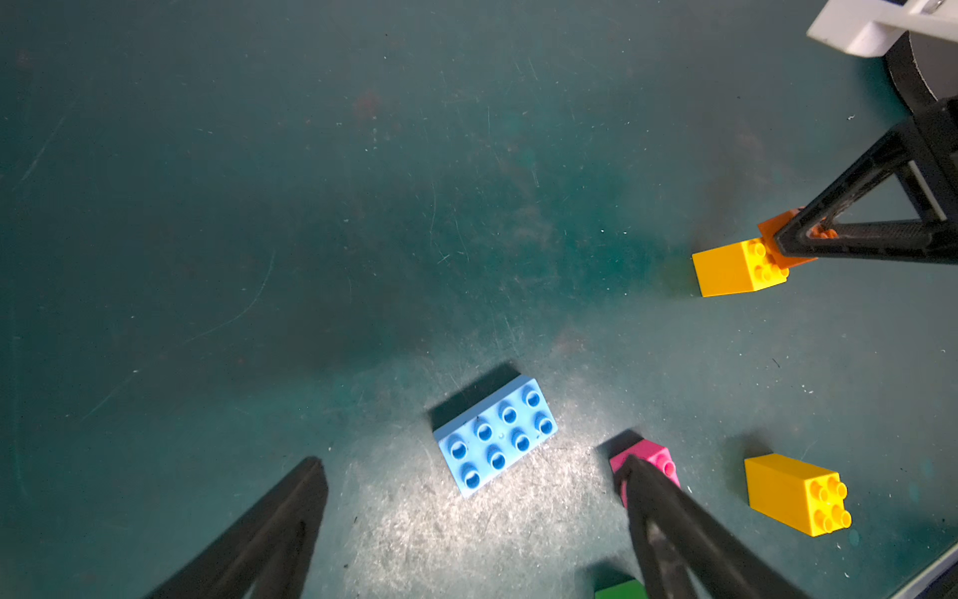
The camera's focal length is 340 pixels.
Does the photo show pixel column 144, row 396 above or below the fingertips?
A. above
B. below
A
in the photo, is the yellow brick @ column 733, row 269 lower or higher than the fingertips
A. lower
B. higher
B
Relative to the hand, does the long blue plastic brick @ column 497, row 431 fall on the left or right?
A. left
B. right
B
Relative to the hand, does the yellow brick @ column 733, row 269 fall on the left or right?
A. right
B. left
A
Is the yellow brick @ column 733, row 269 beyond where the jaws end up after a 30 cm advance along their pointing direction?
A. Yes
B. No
B
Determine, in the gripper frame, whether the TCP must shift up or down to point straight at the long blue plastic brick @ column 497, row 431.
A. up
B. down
B
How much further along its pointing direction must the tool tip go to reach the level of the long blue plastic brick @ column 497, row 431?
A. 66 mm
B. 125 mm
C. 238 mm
A
